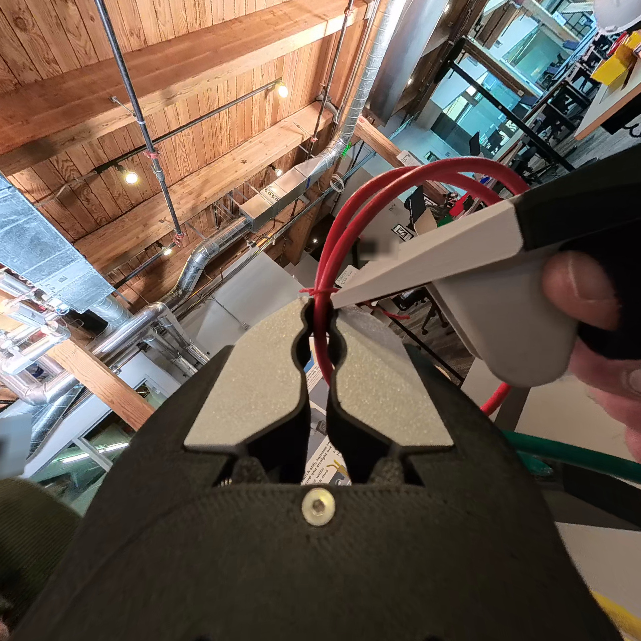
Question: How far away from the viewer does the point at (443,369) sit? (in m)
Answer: I'd say 2.316 m.

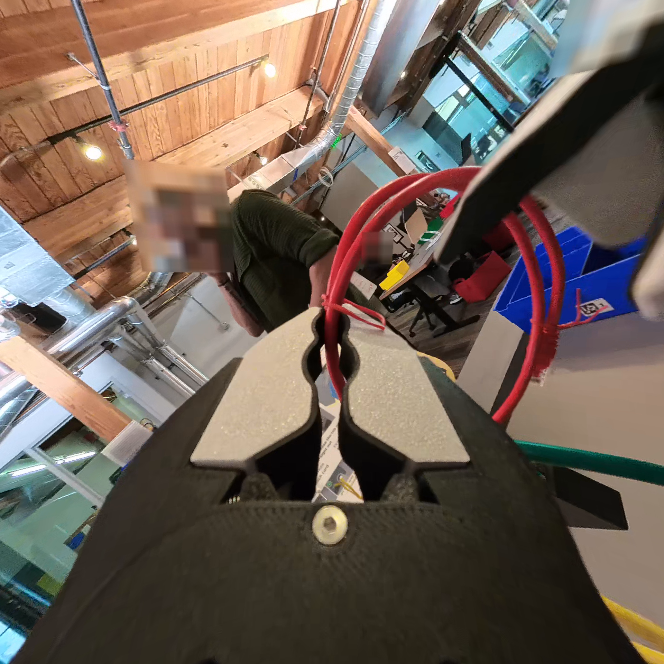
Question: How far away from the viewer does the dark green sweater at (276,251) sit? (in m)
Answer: I'd say 0.748 m.

